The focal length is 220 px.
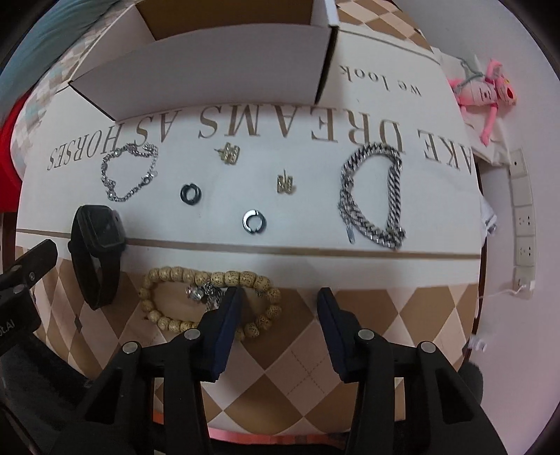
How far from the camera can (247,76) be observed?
0.104 m

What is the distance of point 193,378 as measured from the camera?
0.176ft

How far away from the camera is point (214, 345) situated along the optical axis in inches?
2.77

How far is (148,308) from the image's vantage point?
0.408 feet

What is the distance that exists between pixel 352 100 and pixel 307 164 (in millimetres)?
69

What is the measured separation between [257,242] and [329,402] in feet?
0.425

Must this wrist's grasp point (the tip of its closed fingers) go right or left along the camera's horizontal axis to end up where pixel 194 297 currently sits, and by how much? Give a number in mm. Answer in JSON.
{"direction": "left", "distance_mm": 54}

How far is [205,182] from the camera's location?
5.09 inches

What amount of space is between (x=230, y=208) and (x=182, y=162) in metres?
0.049

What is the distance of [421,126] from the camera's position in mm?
133

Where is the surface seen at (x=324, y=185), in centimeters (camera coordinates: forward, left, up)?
(12.9, -2.8, 3.3)

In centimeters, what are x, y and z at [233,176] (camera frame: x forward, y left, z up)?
(13.0, 2.9, 3.9)

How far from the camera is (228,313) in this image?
92 mm

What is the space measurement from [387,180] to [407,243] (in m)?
0.045

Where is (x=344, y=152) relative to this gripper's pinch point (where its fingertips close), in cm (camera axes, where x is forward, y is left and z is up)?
(0.1, -4.3, 9.3)

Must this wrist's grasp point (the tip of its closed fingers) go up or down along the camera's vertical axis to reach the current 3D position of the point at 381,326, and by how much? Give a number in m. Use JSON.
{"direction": "down", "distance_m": 0.023}

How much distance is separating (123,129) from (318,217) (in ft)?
0.579

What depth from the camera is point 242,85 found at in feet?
0.372

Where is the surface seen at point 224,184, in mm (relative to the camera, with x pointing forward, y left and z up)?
(129, 34, 33)

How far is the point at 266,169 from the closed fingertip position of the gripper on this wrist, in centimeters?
7.9

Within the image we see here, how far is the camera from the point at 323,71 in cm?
9.6

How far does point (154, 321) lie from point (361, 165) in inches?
6.94
